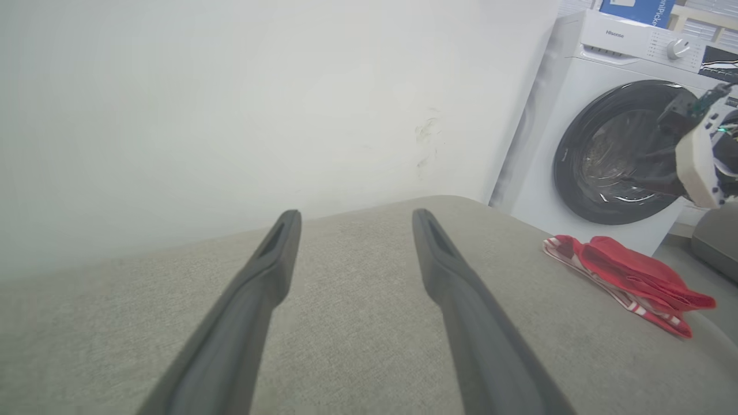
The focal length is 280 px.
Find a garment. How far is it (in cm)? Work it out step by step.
Position in the image: (628, 276)
Opposite edges: (613, 297), (642, 254)
Size in the image = √((642 - 613)² + (297 - 254)²) = 52 px
Real size ≈ 6.7 cm
Distance from the camera = focal length · real size / size in the image = 280 · 6.7 / 52 = 36.1 cm
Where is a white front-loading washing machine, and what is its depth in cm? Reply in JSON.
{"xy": [623, 132], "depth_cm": 89.1}
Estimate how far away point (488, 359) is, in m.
0.06
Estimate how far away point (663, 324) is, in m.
0.31
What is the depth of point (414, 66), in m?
0.63
